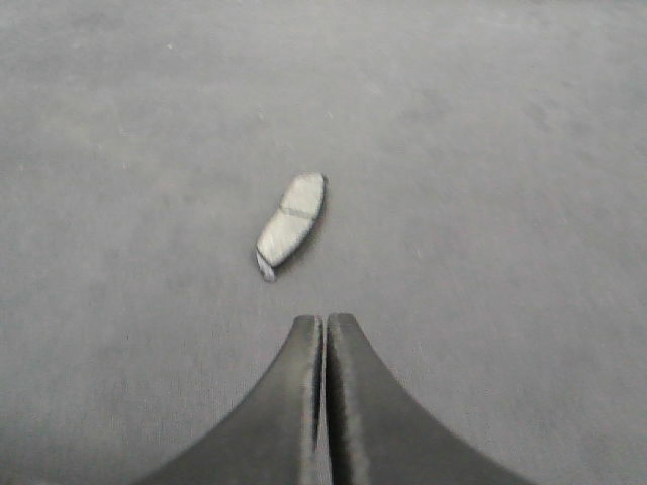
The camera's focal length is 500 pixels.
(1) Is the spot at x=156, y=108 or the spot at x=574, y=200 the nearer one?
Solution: The spot at x=574, y=200.
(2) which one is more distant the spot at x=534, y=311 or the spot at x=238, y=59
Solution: The spot at x=238, y=59.
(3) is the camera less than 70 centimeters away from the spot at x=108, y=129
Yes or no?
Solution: Yes.
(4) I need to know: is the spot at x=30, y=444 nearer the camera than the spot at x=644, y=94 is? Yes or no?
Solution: Yes.
